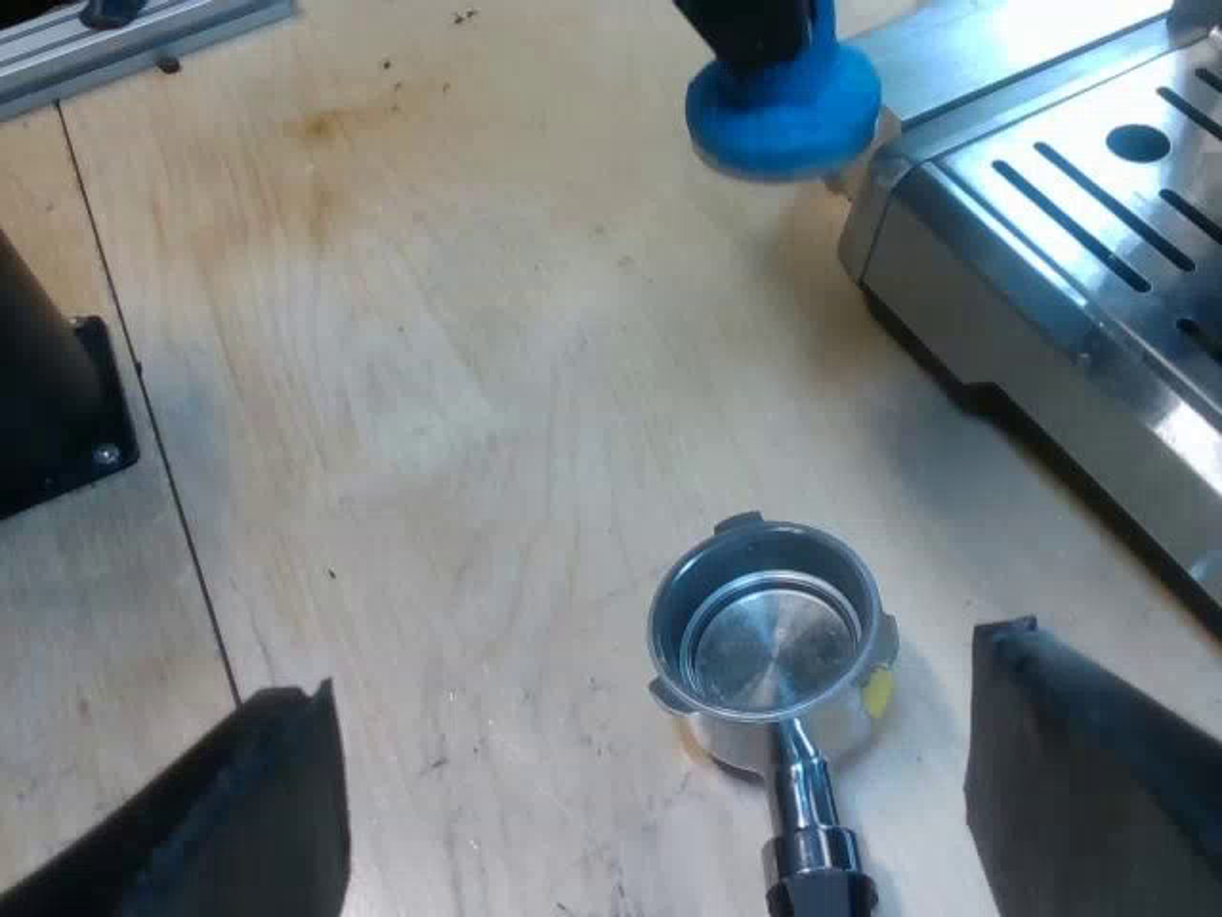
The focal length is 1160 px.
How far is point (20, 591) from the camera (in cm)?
37.6
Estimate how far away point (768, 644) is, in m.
0.314
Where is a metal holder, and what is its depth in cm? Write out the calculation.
Pixel: (774, 644)
Endpoints: (676, 715), (875, 715)
Size in the image = 875 - 676 = 199 px
Physical size ≈ 5.1 cm
Distance from the camera = focal length * physical size / size in the image = 1160 * 5.1 / 199 = 29.7 cm
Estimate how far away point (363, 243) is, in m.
0.459
